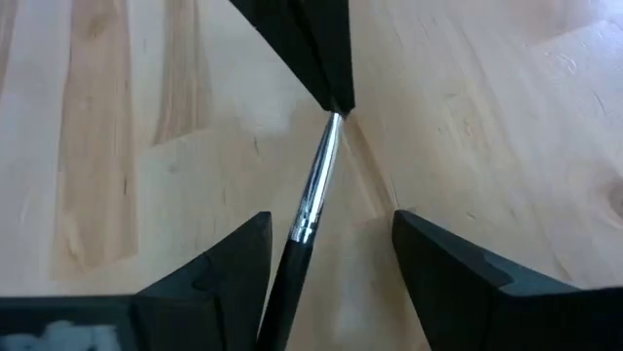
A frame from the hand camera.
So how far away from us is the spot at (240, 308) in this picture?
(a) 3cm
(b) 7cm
(b)
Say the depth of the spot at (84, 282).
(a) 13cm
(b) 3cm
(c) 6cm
(a)
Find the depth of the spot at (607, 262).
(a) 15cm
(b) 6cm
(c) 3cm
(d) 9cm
(d)
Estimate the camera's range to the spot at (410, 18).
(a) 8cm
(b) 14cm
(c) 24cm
(b)
